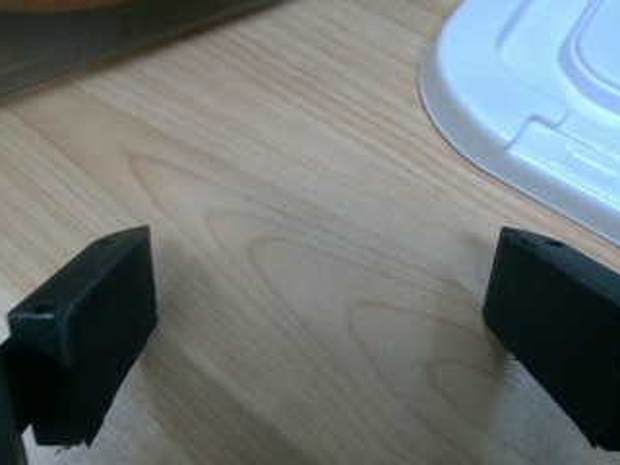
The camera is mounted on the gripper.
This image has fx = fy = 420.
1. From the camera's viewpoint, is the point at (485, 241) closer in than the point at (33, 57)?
Yes.
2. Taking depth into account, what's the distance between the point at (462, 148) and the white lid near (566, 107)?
2.9 cm.
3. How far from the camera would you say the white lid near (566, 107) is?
12.2 cm.
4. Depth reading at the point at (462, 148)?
12.7 cm.
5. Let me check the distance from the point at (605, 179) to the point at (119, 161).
13.2 cm.
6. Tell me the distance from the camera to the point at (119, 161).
11.9 cm.
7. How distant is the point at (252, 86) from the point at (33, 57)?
7.5 cm.
